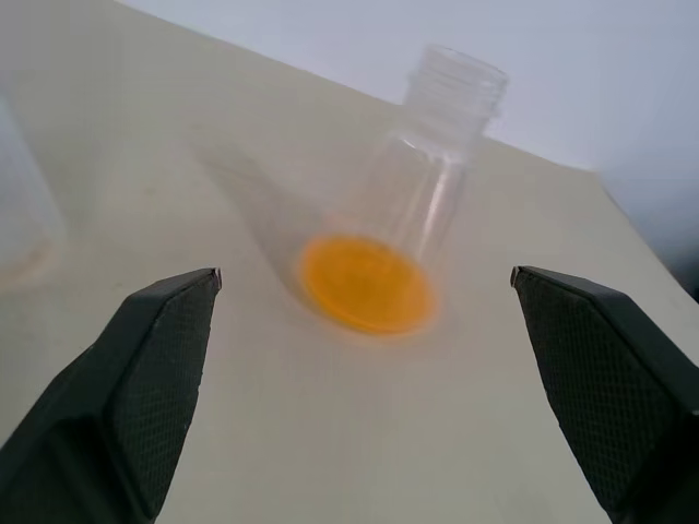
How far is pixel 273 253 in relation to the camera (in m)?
0.30

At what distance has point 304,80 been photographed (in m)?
0.58

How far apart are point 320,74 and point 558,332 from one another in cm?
57.4

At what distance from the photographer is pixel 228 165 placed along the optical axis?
36.7 cm

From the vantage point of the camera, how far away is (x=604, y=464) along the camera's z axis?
69 mm

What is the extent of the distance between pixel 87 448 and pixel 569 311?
80 mm

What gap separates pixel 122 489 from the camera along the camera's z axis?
6.2cm

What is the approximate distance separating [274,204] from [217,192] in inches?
1.75

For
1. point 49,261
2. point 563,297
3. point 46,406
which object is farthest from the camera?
point 49,261

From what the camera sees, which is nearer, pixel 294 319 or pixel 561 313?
pixel 561 313

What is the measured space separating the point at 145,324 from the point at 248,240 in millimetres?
238

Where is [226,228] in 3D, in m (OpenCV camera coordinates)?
(-0.083, -0.023, 0.305)

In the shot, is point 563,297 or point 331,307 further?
point 331,307

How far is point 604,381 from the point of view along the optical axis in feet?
0.23

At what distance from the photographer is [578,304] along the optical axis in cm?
7.5

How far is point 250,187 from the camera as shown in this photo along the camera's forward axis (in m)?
0.35

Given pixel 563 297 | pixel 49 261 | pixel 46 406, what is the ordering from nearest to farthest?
pixel 46 406, pixel 563 297, pixel 49 261

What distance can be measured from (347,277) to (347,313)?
0.03m

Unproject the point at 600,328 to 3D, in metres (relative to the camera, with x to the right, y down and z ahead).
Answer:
(0.042, 0.011, 0.069)

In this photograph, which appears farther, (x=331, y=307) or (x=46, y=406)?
(x=331, y=307)

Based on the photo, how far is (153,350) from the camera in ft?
0.22

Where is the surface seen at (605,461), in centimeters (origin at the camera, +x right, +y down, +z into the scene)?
(4.2, 3.2, 6.8)

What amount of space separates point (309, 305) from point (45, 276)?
0.482ft
